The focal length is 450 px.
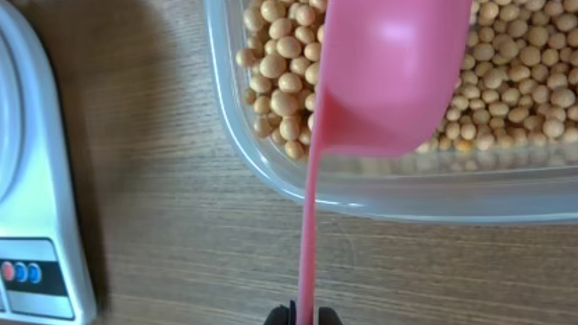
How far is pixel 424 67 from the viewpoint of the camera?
0.100 metres

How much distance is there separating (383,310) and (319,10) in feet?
0.443

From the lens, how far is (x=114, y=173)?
10.68 inches

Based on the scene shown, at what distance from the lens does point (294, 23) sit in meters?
0.141

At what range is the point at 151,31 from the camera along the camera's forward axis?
247 millimetres

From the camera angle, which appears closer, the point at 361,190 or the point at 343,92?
the point at 343,92

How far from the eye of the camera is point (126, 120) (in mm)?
262

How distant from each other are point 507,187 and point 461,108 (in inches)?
1.93

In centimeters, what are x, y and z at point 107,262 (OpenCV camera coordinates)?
(-11.2, 6.2, 28.3)

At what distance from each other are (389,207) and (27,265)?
0.260 meters

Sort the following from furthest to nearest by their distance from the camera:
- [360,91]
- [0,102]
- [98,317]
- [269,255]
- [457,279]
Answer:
[98,317] → [0,102] → [269,255] → [457,279] → [360,91]

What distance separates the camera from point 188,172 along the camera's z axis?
246 mm

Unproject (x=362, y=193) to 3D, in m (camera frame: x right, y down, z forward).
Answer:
(0.021, 0.009, 0.128)

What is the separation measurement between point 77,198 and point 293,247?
15.3 cm

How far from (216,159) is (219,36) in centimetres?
10.3

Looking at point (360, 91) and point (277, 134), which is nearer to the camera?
point (360, 91)

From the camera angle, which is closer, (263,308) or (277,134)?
(277,134)

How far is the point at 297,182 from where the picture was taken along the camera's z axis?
0.441 feet

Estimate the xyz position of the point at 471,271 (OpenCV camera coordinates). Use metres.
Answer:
(0.075, 0.045, 0.183)

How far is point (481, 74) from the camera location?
150mm

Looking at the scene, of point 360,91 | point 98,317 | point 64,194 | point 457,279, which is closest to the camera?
point 360,91

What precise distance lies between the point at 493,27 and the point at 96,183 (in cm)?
23.5

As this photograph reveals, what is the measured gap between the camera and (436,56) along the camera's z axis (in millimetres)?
101
